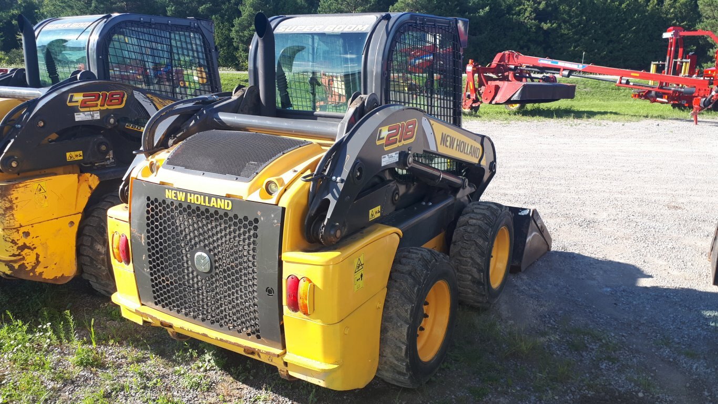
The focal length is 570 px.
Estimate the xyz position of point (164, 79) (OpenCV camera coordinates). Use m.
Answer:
(-2.00, -1.26, 5.91)

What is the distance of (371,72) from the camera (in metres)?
3.96

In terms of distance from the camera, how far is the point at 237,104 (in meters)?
4.15

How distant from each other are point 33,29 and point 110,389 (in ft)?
13.0

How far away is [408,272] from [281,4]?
4607cm

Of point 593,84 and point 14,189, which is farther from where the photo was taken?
point 593,84

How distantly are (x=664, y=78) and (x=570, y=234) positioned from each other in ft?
38.8

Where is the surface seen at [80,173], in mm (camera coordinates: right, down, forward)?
(-2256, -228, 4652)

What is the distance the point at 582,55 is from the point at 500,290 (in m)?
39.4

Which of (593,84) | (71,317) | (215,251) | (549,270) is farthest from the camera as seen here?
(593,84)

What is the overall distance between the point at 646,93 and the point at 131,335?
18.3m

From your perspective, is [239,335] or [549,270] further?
[549,270]

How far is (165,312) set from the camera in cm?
335

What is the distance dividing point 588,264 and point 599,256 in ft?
1.00

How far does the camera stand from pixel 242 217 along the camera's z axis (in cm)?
298

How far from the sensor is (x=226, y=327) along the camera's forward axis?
125 inches

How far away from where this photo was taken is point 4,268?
4203mm

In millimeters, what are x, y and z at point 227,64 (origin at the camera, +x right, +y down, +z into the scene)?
(-8861, -9287, 38781)

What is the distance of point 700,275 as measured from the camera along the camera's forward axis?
550cm

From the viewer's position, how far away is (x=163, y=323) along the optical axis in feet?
11.0

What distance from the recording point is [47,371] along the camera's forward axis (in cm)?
372

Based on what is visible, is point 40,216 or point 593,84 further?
point 593,84

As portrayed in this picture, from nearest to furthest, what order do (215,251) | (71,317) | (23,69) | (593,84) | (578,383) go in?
(215,251) → (578,383) → (71,317) → (23,69) → (593,84)
